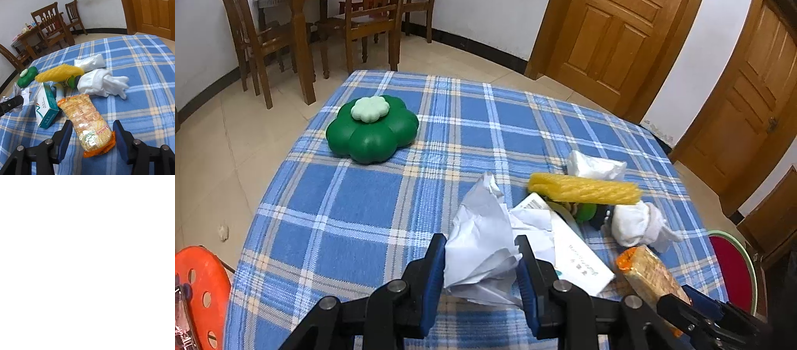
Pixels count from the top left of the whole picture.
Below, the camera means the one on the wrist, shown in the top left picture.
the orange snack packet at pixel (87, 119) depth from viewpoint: 4.6 inches
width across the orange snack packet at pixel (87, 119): 1.4 inches
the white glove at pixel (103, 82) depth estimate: 6.0 inches
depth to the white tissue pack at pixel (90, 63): 8.3 inches
